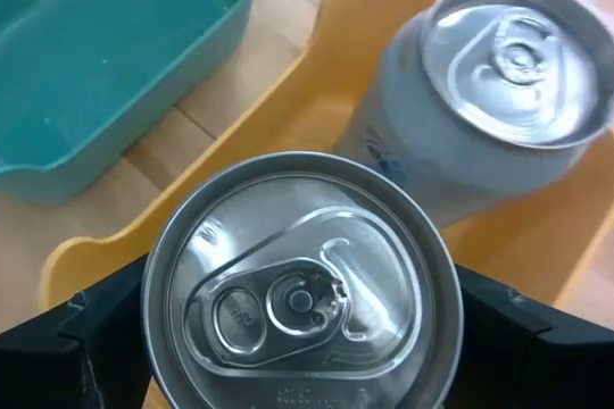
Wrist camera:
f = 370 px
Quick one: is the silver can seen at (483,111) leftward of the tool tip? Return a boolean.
False
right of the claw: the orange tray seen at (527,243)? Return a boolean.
True
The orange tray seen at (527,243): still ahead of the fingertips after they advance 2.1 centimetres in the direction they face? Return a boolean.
True
